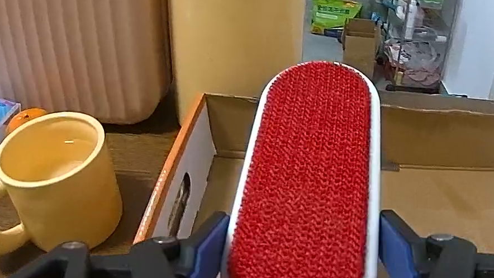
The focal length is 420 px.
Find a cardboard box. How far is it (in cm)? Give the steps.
Position in the image: (360, 40)
Edges: (342, 44), (376, 50)
Size in the image = √((376 - 342)² + (50 - 44)²) = 35 px
True size ≈ 17.6 cm
Distance from the camera = focal length · true size / size in the image = 420 · 17.6 / 35 = 211.2 cm
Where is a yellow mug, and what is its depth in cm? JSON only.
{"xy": [53, 166], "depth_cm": 31.8}
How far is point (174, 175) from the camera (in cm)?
28.2
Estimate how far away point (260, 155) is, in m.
0.16
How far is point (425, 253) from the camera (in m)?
0.10
